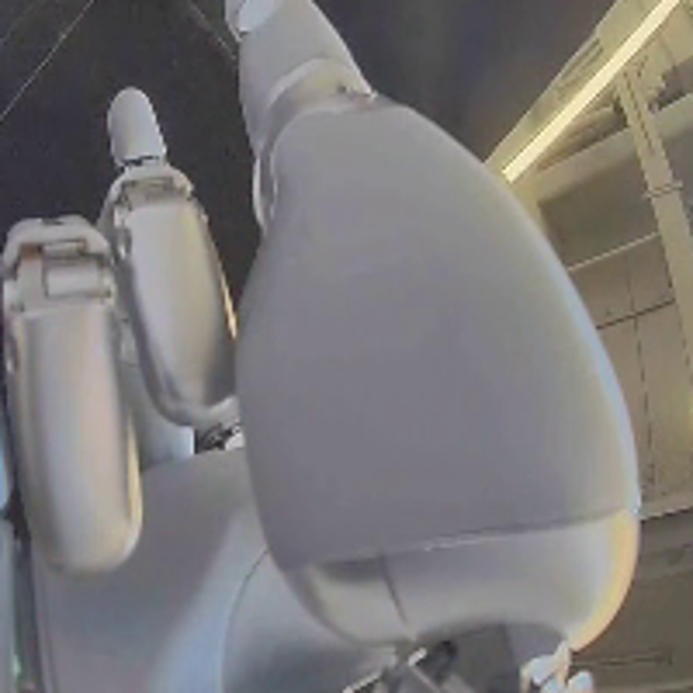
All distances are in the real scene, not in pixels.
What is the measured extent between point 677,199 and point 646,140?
403 mm

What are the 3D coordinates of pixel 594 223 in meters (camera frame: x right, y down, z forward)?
(1.618, -0.540, 2.815)

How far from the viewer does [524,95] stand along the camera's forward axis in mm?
1101

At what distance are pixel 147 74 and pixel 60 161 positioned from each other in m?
0.206

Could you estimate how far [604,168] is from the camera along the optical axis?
109.76 inches

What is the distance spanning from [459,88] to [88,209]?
0.869 metres

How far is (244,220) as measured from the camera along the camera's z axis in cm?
82.3

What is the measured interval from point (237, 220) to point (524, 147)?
7.229 ft

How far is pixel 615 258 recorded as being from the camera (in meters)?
2.762

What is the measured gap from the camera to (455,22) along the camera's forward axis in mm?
942

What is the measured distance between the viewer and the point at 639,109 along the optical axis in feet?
7.902

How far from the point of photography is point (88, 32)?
0.587 metres

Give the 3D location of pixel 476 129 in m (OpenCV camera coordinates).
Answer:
(0.348, -0.429, 1.141)

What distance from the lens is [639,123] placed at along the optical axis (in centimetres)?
239.0

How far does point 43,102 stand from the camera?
0.538 meters

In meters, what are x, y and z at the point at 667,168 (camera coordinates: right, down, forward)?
(1.766, -0.635, 2.180)
